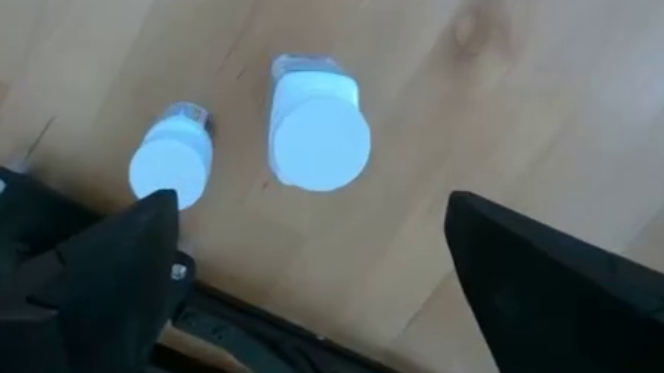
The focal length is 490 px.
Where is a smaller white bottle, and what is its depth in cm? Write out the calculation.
Position in the image: (172, 161)
Edges: (140, 144), (211, 162)
Size in the image = √((211 − 140)² + (162 − 144)²) = 73 px
True size ≈ 3.1 cm
Depth = focal length × true size / size in the image = 490 × 3.1 / 73 = 20.8 cm
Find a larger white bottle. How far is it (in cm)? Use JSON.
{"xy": [317, 138], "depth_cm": 19.3}
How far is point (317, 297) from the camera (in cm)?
31.2
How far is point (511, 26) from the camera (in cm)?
26.7
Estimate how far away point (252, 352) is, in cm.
28.7
